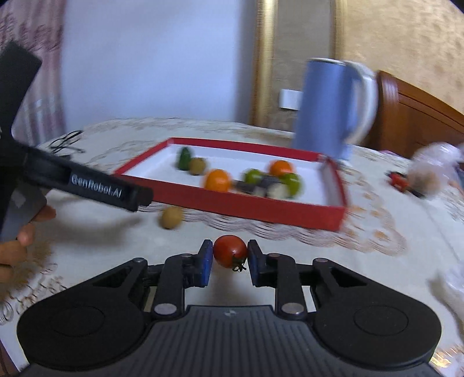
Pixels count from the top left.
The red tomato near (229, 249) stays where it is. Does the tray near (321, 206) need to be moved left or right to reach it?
left
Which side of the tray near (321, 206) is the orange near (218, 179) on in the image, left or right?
left
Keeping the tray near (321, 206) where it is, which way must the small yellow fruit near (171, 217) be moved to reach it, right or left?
right
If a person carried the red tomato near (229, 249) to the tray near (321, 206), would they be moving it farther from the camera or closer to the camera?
farther
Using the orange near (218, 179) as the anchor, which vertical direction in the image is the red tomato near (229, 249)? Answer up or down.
down
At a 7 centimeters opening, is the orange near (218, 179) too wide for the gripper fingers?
no
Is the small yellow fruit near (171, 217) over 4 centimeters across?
no
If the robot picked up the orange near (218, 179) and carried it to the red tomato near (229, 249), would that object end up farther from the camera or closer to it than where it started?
closer
